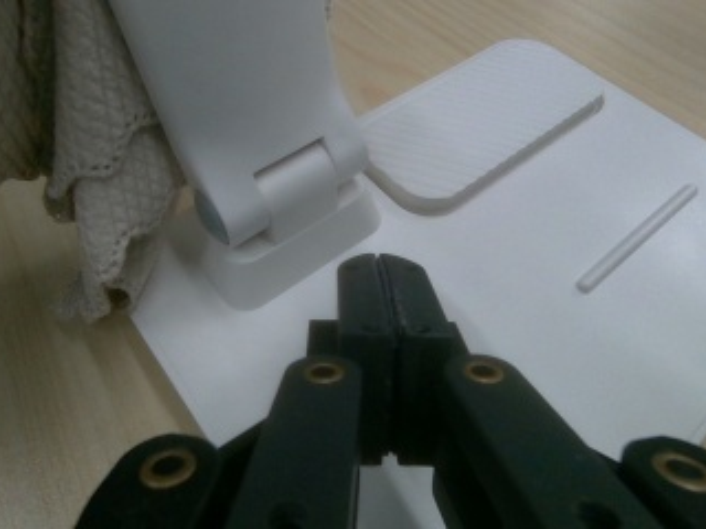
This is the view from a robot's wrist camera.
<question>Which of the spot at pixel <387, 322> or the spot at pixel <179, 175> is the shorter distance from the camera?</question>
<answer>spot at pixel <387, 322></answer>
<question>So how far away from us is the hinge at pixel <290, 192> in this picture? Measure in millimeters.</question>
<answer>103</answer>
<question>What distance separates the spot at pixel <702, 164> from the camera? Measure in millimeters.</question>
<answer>149</answer>
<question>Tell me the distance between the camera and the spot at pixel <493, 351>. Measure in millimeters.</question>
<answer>114</answer>
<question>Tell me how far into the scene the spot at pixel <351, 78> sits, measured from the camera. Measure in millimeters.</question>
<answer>196</answer>
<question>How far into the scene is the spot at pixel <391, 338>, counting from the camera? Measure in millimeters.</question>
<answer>76</answer>
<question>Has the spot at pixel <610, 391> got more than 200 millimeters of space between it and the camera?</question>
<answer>nope</answer>
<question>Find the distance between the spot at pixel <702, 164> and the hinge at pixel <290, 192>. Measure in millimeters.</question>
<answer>129</answer>
